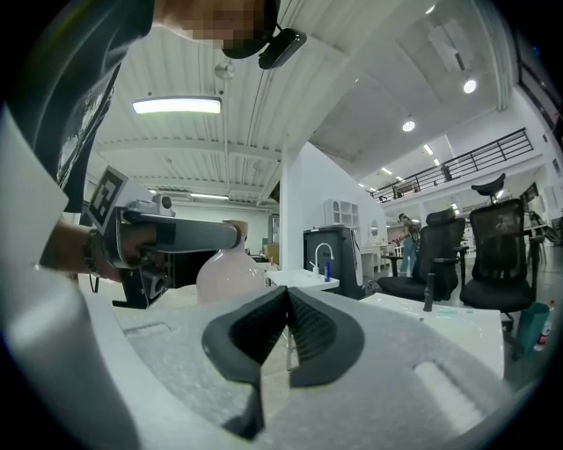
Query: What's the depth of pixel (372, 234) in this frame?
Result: Looks like 3.63 m.
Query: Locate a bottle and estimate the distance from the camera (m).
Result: (228, 272), 0.12 m
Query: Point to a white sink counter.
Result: (303, 279)
